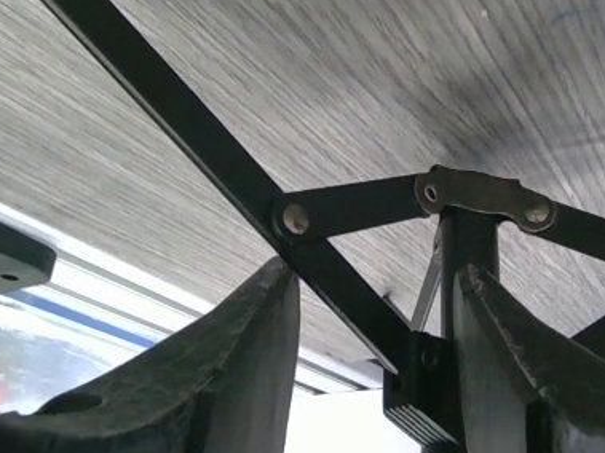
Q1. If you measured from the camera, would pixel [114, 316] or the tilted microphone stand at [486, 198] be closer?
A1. The tilted microphone stand at [486, 198].

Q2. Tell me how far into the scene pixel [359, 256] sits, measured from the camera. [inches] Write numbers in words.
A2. Nine inches.

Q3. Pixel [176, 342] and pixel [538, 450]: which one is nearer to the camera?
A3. Pixel [538, 450].

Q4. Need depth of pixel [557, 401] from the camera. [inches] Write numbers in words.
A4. Three inches.

